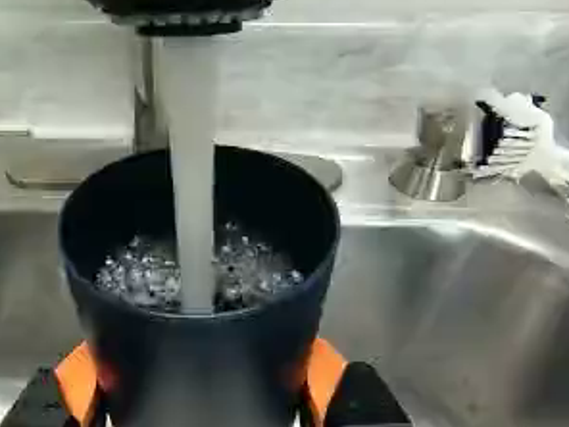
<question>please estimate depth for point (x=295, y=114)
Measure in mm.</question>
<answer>about 423 millimeters</answer>
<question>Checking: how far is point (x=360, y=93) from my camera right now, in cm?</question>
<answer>about 41.8 centimeters</answer>
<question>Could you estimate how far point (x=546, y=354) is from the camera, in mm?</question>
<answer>about 326 millimeters</answer>
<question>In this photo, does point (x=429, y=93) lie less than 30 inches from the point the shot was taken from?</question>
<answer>yes</answer>
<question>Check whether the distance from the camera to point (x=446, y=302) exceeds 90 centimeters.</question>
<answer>no</answer>
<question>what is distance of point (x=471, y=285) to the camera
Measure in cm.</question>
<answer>about 34.9 centimeters</answer>
